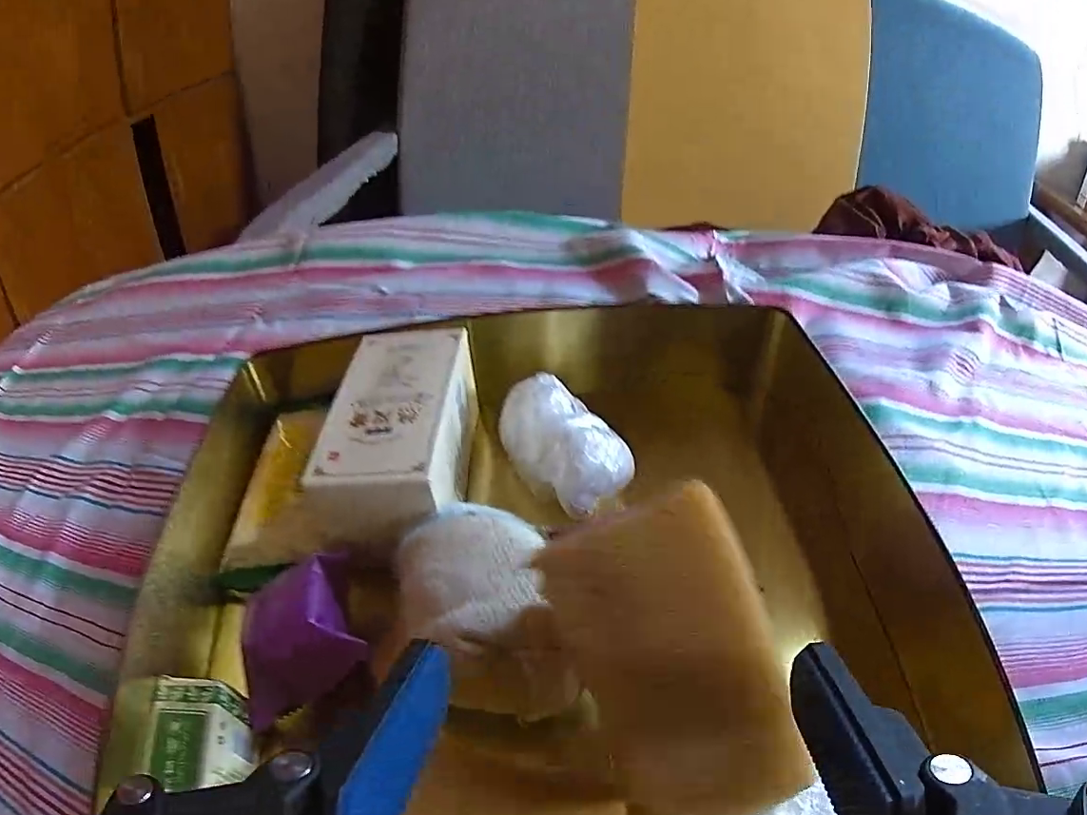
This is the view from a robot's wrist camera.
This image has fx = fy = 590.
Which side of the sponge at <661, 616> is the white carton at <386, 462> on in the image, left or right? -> left
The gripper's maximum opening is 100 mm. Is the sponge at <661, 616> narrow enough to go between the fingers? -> Yes
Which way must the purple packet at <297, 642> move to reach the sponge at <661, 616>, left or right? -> right
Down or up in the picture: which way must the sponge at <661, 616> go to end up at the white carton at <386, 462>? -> up
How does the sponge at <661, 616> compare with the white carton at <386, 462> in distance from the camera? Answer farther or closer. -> closer
